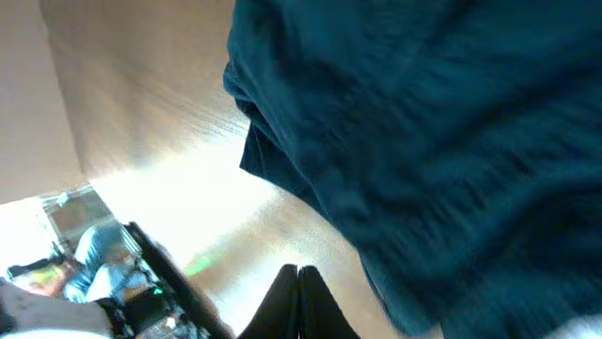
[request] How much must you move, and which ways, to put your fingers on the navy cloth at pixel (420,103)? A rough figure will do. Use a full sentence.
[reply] Your fingertips get to the navy cloth at pixel (420,103) if you move the hand 66 mm to the right, 35 mm up and 94 mm forward.
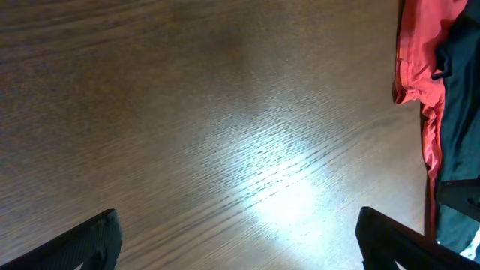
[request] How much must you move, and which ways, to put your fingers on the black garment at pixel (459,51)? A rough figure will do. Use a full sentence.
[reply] Your fingertips get to the black garment at pixel (459,51) if you move the hand 245 mm to the right, 38 mm up and 215 mm forward.
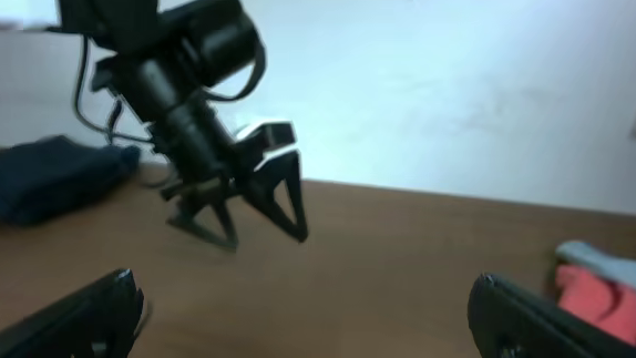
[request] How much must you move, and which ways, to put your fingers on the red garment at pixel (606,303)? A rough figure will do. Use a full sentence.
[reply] Your fingertips get to the red garment if you move the hand 309 mm to the right, 216 mm down and 200 mm forward.
